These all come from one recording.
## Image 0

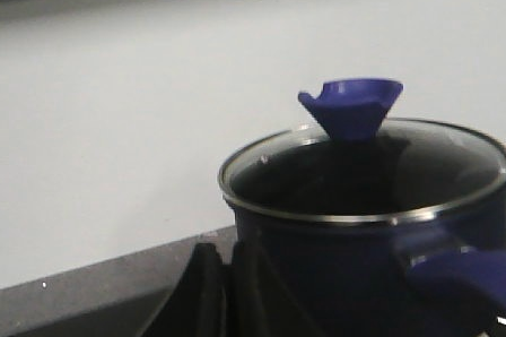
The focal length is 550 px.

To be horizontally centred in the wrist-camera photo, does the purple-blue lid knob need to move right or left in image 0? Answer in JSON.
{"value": "left"}

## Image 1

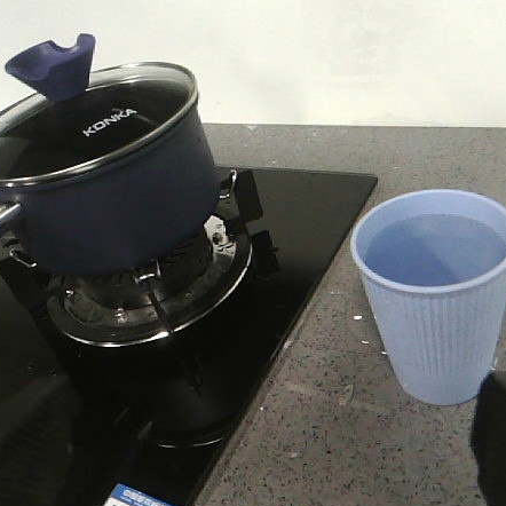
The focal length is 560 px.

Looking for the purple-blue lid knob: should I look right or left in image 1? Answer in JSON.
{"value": "left"}

